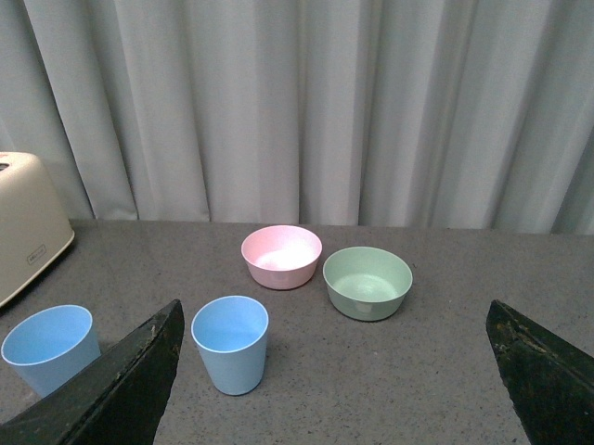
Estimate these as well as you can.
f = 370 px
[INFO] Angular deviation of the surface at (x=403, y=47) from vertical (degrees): 4°
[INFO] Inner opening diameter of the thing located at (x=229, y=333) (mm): 73 mm
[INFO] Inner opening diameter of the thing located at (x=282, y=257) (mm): 115 mm
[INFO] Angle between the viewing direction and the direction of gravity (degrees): 61°
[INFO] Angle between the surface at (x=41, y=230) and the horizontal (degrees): 88°
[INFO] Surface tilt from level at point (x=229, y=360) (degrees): 83°
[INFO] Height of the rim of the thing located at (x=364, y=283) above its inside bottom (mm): 46 mm
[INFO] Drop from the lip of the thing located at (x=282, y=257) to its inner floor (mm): 45 mm
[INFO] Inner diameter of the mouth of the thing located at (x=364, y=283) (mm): 113 mm
